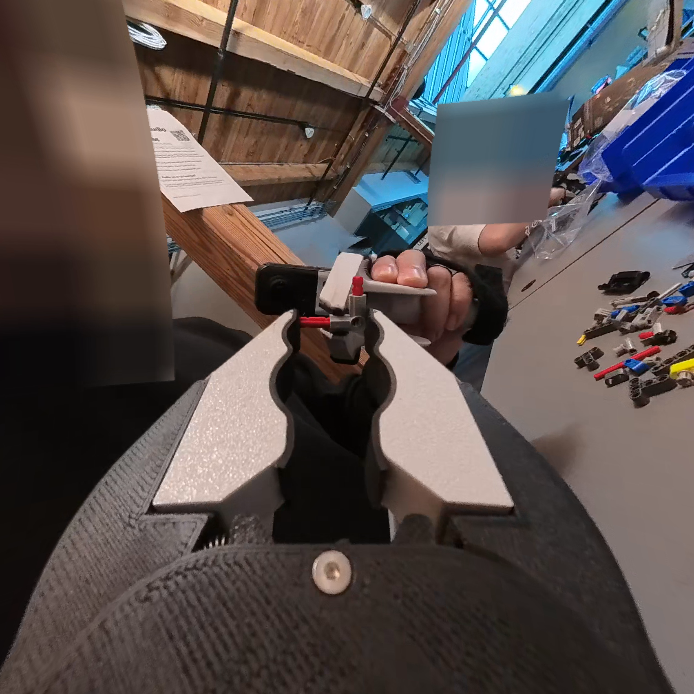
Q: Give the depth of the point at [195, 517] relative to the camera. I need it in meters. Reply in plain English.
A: The estimated depth of the point at [195, 517] from the camera is 0.059 meters.
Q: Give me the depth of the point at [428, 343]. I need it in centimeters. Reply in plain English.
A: The depth of the point at [428, 343] is 20.9 centimeters.
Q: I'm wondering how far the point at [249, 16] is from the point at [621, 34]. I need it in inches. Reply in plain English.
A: The actual distance between the point at [621, 34] and the point at [249, 16] is close to 188.7 inches.
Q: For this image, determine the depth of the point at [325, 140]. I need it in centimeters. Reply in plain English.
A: The camera is separated from the point at [325, 140] by 482.0 centimeters.
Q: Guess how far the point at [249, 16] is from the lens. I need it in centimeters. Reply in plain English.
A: The point at [249, 16] has a depth from the camera of 265.9 centimeters.
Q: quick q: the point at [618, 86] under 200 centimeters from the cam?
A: Yes
